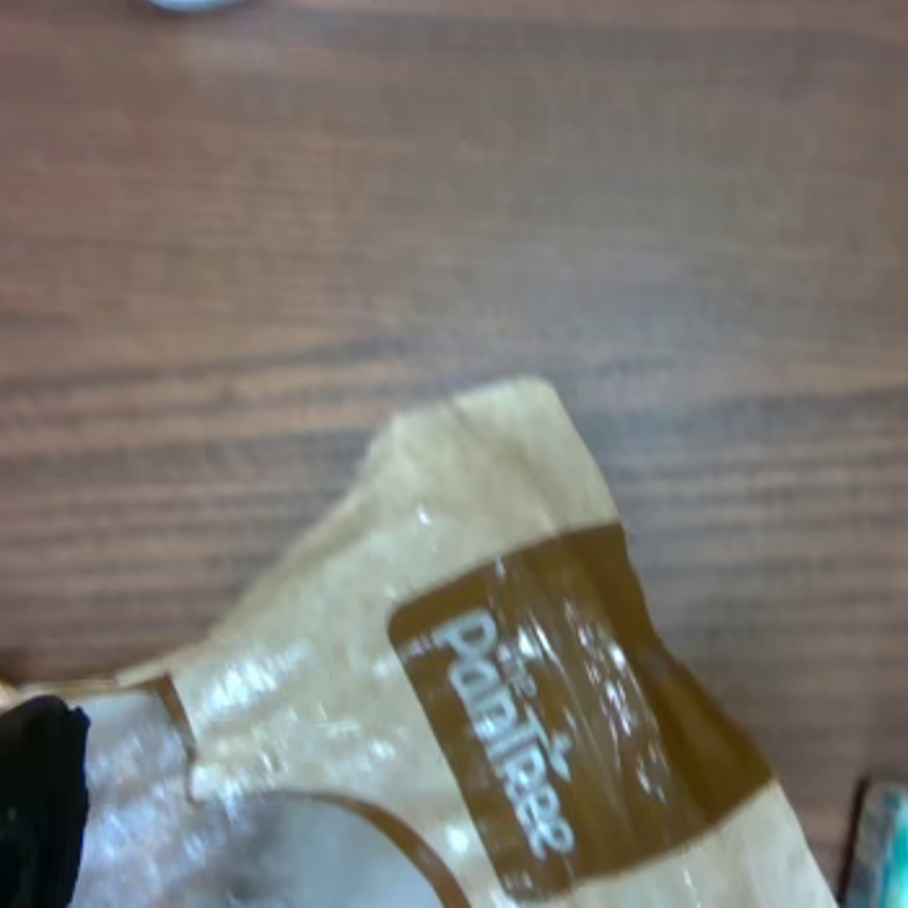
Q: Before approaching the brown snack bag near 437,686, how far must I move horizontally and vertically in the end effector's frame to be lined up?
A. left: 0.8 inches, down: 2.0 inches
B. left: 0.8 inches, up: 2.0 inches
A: A.
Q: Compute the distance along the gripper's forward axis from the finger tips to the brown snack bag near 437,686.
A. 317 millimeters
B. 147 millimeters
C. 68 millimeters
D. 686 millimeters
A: C.
